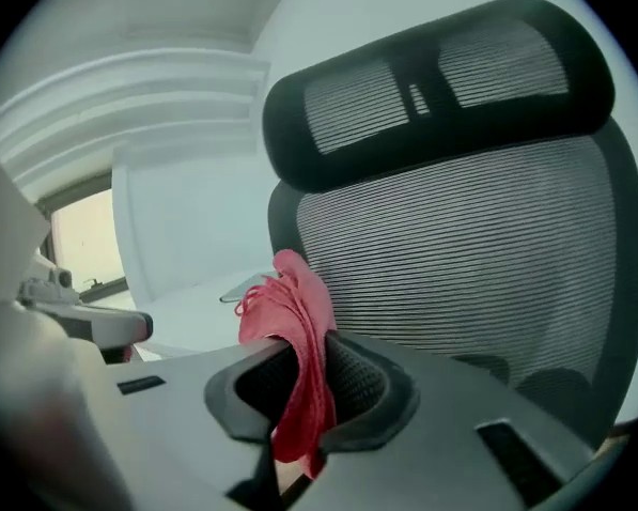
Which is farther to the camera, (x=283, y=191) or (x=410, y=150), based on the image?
(x=283, y=191)

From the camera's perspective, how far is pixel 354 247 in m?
0.18

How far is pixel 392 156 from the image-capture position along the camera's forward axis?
132mm

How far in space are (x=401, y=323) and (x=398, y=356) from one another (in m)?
0.11

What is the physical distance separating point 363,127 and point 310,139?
53 mm

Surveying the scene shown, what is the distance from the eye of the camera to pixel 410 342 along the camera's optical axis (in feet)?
0.48

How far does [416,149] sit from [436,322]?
6.54 inches

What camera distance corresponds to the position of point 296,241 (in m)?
0.24

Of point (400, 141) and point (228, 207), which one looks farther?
point (228, 207)

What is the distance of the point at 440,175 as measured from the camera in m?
0.12

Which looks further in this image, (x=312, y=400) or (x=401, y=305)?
(x=401, y=305)

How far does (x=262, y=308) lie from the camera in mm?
118

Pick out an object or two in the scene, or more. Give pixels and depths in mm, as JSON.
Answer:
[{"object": "red cloth", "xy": [296, 345], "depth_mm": 91}]

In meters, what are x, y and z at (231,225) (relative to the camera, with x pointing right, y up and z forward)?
(-0.591, 0.204, 1.001)

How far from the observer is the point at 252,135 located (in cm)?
104.7

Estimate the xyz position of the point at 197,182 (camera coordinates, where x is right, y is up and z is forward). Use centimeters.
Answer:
(-81.7, 48.7, 87.2)

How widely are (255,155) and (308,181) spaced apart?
4.114ft

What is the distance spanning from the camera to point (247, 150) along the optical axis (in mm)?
1074
